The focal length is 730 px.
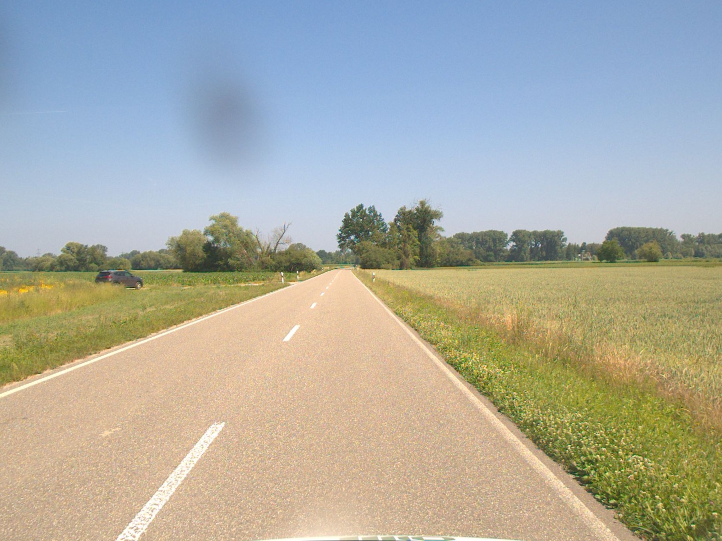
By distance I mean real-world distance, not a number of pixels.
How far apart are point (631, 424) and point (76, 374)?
24.8ft

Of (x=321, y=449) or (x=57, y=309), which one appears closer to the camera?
(x=321, y=449)

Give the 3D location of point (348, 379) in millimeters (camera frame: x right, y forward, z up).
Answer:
(-171, 9975, -1427)

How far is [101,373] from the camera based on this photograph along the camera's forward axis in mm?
10424

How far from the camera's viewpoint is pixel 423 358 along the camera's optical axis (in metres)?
12.5

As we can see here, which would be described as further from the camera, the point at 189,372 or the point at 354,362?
the point at 354,362

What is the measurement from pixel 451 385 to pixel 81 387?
15.6ft

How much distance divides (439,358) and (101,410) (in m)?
6.20

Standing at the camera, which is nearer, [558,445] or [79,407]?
[558,445]

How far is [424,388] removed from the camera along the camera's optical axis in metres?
9.32

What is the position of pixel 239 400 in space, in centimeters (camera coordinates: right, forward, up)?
(-141, 843, -144)

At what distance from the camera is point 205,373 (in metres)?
10.4

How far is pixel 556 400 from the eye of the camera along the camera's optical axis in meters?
7.60

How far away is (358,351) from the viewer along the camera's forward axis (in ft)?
43.9

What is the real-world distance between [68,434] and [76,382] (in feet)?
10.2

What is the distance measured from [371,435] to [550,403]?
6.22 feet

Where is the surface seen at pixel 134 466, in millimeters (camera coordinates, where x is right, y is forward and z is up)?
(-1735, 5575, -1434)

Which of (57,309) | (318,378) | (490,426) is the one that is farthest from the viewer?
(57,309)

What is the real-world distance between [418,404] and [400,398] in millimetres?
410

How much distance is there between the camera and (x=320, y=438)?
259 inches

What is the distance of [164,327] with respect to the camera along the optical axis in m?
17.7

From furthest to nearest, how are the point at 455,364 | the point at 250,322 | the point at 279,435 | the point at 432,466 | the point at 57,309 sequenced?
the point at 57,309 > the point at 250,322 > the point at 455,364 > the point at 279,435 > the point at 432,466

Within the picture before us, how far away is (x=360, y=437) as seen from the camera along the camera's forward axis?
6.64 m
